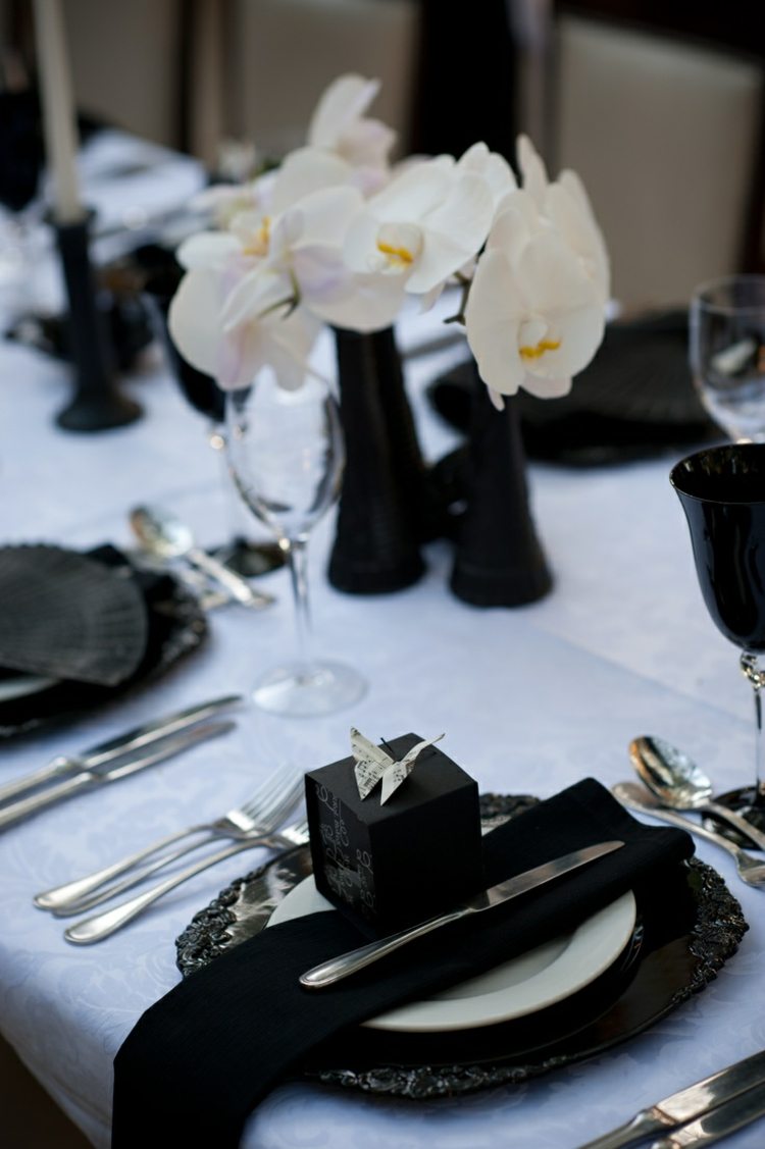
Along the viewing direction, how far away is the white dinner plate at (503, 980)?
[A] 1.68 m
[B] 1.13 m
-> [B]
closest to cam between the black flared vase at (377, 471) and the silver knife at (455, 915)?
[A] the silver knife
[B] the black flared vase
-> [A]
Work out how far the ornate silver-rimmed charger at (512, 1034) is from the camera's viewpoint.
[A] 1.54 m
[B] 1.10 m
-> [B]
Work out whether pixel (137, 762) or pixel (129, 487) is the more distant one.
[A] pixel (129, 487)
[B] pixel (137, 762)
-> [A]
Need depth of the clear wine glass at (293, 507) from the camera.
[A] 0.71 m
[B] 1.44 m
-> [B]
Depth of pixel (629, 623) from the viewer?
[A] 1.54 m
[B] 0.94 m
[C] 0.57 m
[D] 0.35 m
-> [A]
How far back from the lens is pixel (3, 611)?
[A] 15.96 m
[B] 3.36 m
[C] 1.54 m
[D] 7.33 m
-> [C]
